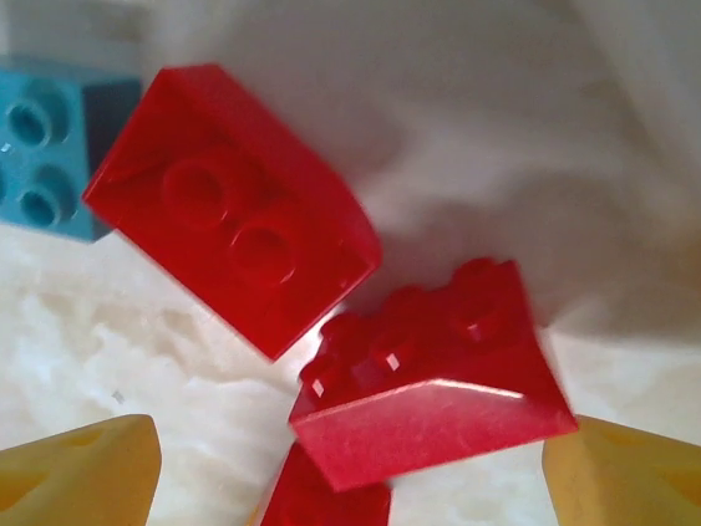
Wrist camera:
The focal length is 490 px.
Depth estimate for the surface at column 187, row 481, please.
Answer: The picture puts the surface at column 187, row 481 at a depth of 15.4 cm.
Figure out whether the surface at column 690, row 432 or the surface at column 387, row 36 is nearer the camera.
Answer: Comparing the surface at column 387, row 36 with the surface at column 690, row 432, the nearer to the camera is the surface at column 387, row 36.
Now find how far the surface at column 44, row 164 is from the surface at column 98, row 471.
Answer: The distance from the surface at column 98, row 471 to the surface at column 44, row 164 is 5.8 cm.
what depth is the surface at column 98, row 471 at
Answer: The range from the camera to the surface at column 98, row 471 is 7.3 cm.
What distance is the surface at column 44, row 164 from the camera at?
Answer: From the lens, the surface at column 44, row 164 is about 9.3 cm away.
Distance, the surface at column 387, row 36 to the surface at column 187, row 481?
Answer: A string stretched from the surface at column 387, row 36 to the surface at column 187, row 481 would measure 14.0 cm.
